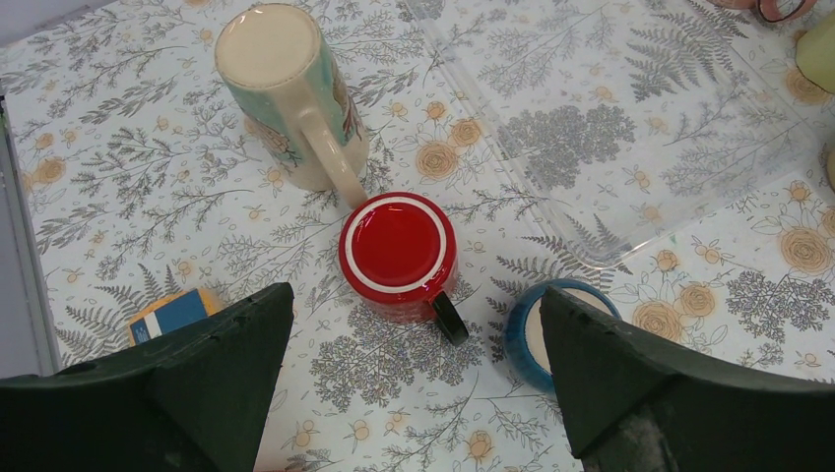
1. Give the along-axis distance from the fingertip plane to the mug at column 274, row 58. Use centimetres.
roughly 19.0 centimetres
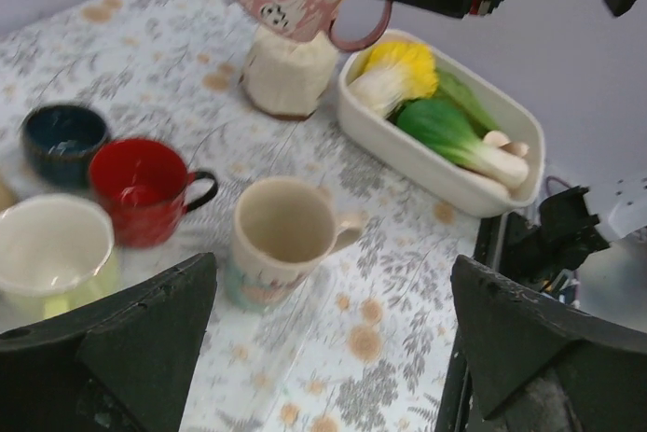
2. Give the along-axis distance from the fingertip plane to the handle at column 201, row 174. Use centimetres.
roughly 21.4 centimetres
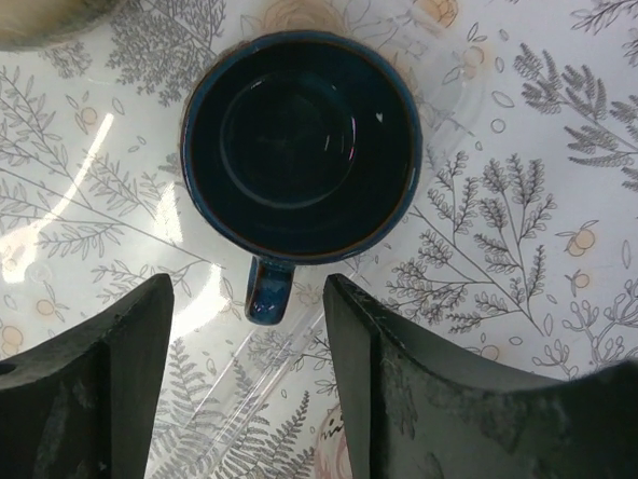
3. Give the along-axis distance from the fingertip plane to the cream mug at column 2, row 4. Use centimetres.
roughly 4.9 centimetres
